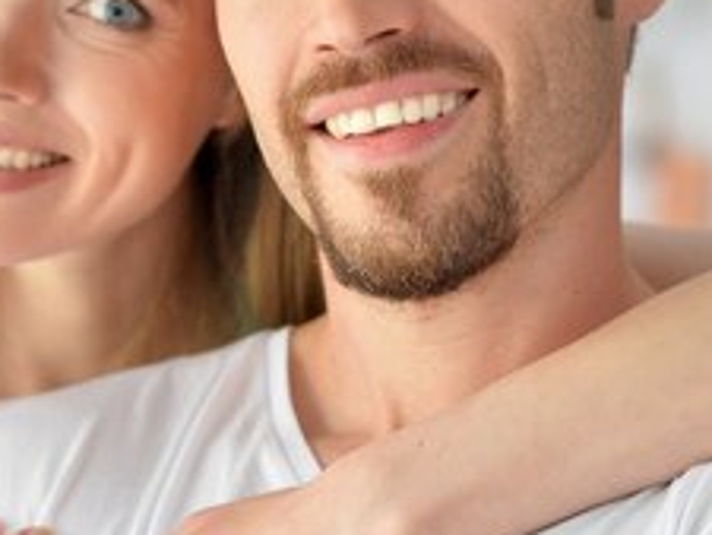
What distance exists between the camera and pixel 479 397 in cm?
163

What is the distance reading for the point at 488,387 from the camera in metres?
1.64

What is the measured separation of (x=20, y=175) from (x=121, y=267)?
19 cm

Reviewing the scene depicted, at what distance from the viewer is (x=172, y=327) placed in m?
2.15

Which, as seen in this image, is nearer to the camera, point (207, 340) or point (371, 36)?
point (371, 36)

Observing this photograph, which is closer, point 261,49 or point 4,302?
point 261,49

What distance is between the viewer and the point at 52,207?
77.6 inches

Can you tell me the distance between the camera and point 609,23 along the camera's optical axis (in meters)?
1.71

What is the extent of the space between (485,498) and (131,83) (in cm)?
53

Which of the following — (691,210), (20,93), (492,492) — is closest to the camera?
(492,492)

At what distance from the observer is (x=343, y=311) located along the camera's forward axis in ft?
5.71

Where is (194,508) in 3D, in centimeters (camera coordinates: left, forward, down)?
(10, 169, 15)

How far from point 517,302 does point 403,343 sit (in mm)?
77

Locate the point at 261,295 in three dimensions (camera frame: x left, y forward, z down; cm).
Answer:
(7, 209, 2)

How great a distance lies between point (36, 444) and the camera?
1719 mm

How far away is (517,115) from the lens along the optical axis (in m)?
1.63

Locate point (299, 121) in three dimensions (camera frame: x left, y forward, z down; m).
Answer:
(0.03, 1.63, -0.09)

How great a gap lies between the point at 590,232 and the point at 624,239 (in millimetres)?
244

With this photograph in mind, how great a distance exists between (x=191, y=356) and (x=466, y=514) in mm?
491

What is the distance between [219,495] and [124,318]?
1.57 feet

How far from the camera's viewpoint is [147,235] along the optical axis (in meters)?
2.14

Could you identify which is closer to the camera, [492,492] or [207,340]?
[492,492]

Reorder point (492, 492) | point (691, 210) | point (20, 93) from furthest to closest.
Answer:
point (691, 210), point (20, 93), point (492, 492)
